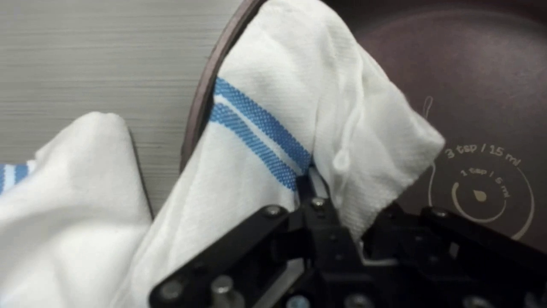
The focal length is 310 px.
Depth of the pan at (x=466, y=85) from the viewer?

19.8 centimeters

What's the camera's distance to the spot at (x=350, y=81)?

14.6 centimeters

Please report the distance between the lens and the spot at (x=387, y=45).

20.6 centimeters

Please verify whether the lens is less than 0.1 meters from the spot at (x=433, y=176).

no

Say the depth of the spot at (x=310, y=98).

14.9 centimeters

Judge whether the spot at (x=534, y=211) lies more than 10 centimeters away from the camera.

yes

